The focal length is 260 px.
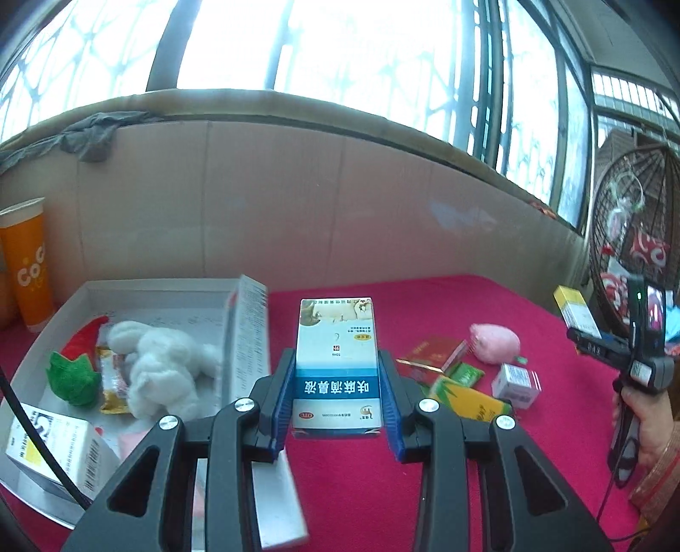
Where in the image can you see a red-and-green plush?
(75,370)

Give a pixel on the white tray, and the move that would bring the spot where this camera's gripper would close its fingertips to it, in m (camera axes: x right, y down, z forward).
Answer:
(162, 293), offset (-0.231, -0.028, 0.162)

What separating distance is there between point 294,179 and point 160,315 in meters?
0.261

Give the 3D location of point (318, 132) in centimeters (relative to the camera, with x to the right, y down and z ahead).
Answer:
(-2.7, -22.4, 33.0)

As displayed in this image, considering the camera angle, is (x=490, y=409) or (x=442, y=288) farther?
(x=442, y=288)

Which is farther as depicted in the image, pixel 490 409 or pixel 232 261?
pixel 232 261

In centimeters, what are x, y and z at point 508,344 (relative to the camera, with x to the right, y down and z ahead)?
(21.7, 7.0, 27.4)

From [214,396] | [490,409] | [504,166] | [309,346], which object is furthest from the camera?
[504,166]

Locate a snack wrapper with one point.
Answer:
[111, 382]

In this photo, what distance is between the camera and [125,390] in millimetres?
148

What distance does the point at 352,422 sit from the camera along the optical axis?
0.094 m

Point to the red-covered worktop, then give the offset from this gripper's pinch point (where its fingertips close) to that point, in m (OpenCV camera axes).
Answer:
(425, 306), offset (0.152, -0.004, 0.300)

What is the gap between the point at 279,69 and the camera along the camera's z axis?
0.377 meters

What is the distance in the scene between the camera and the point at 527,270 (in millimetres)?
859

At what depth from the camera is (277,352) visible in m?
0.275

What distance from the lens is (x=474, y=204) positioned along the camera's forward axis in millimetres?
542

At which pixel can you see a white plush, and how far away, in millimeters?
(164, 365), 152 millimeters

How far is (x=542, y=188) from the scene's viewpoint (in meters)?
1.096

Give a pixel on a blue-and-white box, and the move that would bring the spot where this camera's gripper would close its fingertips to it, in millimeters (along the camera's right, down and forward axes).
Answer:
(338, 365), offset (1, -1, -21)

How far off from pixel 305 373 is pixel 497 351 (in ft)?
0.882

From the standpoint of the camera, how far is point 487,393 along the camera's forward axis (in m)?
0.243

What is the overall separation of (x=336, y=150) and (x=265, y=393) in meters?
0.362

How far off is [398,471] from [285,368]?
142 mm
